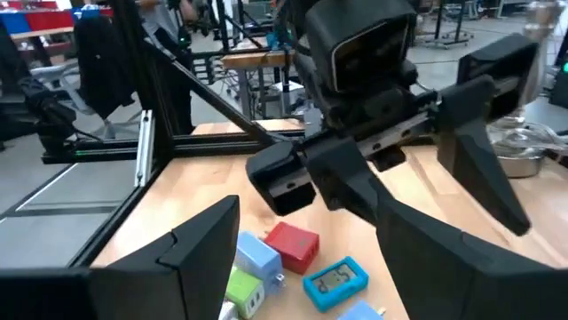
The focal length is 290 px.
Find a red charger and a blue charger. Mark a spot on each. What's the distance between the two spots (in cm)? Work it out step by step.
Red charger: at (290, 240), depth ≈ 34.0 cm
Blue charger: at (257, 258), depth ≈ 29.5 cm
Gap in the image plane ≈ 3.5 cm
Depth gap = 34.0 − 29.5 = 4.5 cm
Distance = √(gap in the image plane² + depth gap²) = √(3.5² + 4.5²) = 5.7 cm
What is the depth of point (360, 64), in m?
0.166
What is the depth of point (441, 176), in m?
0.476
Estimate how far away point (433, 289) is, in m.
0.072
